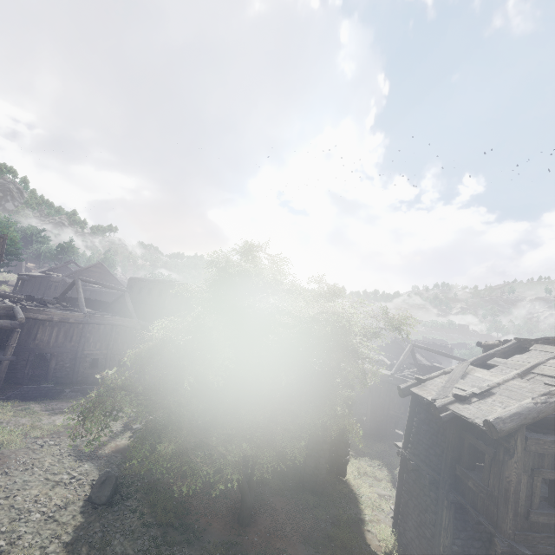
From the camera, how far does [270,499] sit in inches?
526

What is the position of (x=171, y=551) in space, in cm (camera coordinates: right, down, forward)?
(-356, 920, 930)

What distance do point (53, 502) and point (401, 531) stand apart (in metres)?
13.9

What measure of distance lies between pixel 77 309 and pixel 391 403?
31888 millimetres

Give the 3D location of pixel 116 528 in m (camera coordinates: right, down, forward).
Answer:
(-5.68, 8.87, 9.80)

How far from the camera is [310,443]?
15375 mm

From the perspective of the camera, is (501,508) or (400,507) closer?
(501,508)

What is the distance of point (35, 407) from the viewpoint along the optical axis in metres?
17.3

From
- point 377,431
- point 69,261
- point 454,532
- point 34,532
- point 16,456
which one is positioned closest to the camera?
point 34,532

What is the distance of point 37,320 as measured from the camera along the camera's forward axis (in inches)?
854

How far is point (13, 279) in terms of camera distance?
2212 inches

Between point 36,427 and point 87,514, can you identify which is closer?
point 87,514

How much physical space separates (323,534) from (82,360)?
22789 millimetres

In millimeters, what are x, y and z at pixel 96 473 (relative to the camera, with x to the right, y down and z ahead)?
(-8058, 8754, 12367)

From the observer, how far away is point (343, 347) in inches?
366

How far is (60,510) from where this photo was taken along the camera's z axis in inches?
393

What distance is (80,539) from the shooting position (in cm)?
906

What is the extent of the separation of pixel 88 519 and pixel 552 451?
15.4m

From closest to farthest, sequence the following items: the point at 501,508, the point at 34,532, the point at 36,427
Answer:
the point at 501,508 → the point at 34,532 → the point at 36,427

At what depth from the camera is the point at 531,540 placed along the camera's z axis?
794cm

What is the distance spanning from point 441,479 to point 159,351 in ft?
37.2

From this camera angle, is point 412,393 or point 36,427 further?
point 36,427

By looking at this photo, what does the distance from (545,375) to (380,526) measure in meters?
10.1
